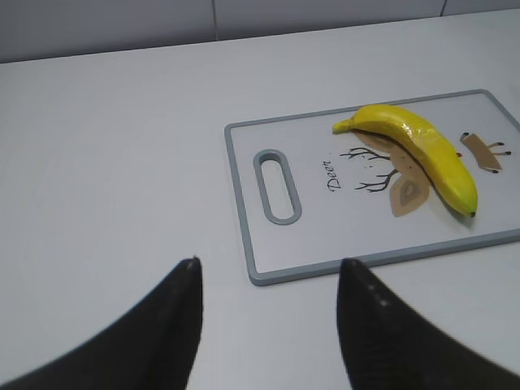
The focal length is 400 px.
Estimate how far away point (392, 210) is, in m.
0.42
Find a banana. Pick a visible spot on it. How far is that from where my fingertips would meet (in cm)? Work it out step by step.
Where the fingertips would meet: at (269, 290), depth ≈ 12.0 cm
Banana: at (394, 122), depth ≈ 46.5 cm
Forward = object depth - fingertip depth = 46.5 - 12.0 = 34.5 cm
Right of the fingertips ≈ 15.2 cm
Down from the fingertips ≈ -10.3 cm
Total distance = sqrt(forward^2 + right^2 + down^2) = sqrt(34.5^2 + 15.2^2 + (-10.3)^2) = 39.1 cm
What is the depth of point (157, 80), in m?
0.60
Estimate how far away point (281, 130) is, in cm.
50.6
